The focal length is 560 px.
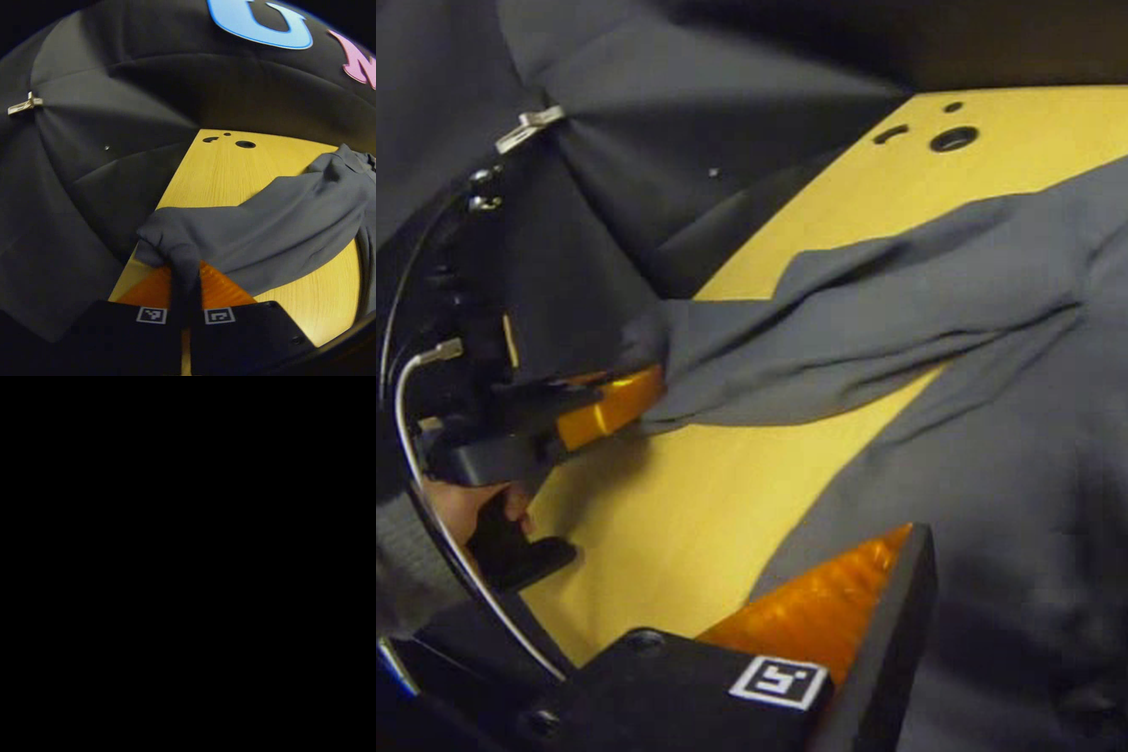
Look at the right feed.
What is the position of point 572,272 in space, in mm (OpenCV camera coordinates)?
(-285, -154, 784)

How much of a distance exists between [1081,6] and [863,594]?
0.533 m

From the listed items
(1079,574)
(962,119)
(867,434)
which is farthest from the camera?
(962,119)

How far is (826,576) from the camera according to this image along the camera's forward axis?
0.127m

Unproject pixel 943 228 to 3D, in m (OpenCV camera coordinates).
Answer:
(0.129, -0.117, 0.347)

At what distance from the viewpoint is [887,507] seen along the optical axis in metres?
0.261

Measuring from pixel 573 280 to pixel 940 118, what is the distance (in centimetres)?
57.3

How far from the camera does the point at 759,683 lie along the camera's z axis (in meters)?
0.079

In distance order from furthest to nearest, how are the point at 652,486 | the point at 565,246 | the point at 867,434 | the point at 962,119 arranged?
the point at 565,246 > the point at 962,119 > the point at 652,486 > the point at 867,434

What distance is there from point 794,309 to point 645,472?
18.7 centimetres

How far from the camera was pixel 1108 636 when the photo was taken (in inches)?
6.30

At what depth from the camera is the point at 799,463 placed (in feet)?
1.085

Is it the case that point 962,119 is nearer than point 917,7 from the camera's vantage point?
No

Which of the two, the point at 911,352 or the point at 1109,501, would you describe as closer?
the point at 1109,501

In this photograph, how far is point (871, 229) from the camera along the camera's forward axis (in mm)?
444

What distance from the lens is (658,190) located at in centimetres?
71.7

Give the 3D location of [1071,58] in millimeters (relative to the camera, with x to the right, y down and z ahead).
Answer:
(282, -364, 386)

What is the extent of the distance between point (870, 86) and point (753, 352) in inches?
18.06

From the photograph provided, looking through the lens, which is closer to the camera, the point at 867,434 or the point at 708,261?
the point at 867,434

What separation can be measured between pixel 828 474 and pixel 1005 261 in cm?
18.4

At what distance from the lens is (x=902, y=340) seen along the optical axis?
0.318 m

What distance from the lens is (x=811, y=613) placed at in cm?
11.0

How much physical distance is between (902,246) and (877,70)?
15.24 inches
